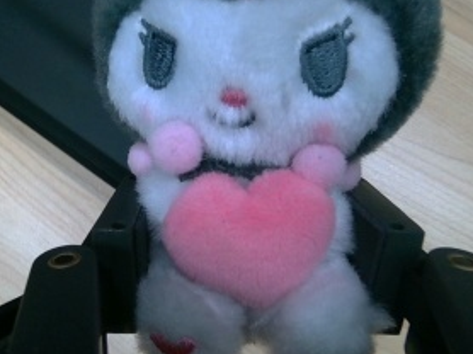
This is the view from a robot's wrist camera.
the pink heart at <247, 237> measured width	3.1 cm
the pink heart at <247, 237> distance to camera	7.3 cm
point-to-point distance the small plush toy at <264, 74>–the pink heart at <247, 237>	3.2 cm
